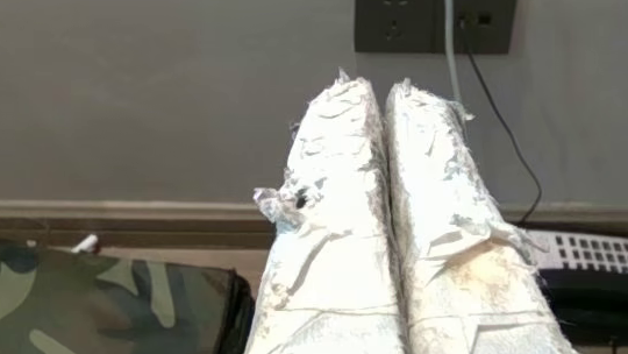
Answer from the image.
From this vantage point, how far off is the point at (106, 139)? (Unit: m) Answer: 0.968 m
The point at (207, 105) is how far from the camera? (Unit: m) Answer: 0.926 m
What's the distance from my viewpoint to the bag at (80, 330)? (Unit: m) Answer: 0.762 m
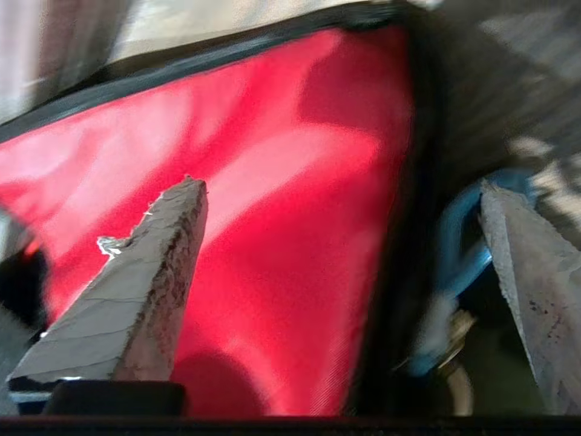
From this vantage point, how far off is the point at (488, 122)? (Unit: m) Answer: 0.175 m
The point at (437, 38) is how far from the camera? (Unit: m) Answer: 0.164 m
What's the distance from my viewpoint to the point at (157, 55)? (Unit: m) Answer: 0.252 m
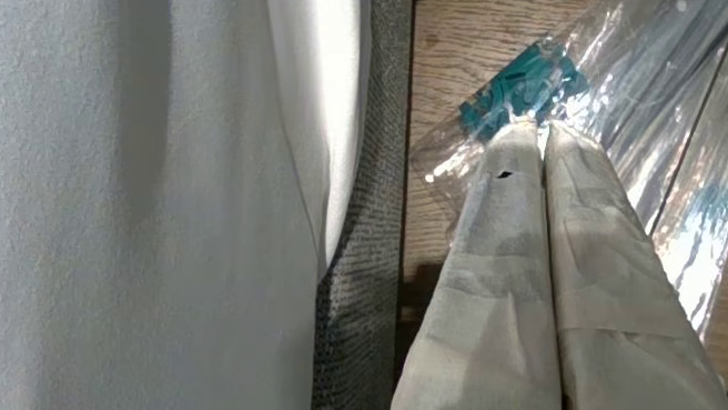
From this vantage point, how far off is the point at (238, 143)? (Unit: m) Answer: 0.191 m
The point at (171, 250) is how far from the camera? (Unit: m) Answer: 0.161 m
What's the distance from my viewpoint to the point at (393, 47)? (Unit: m) Answer: 0.450 m
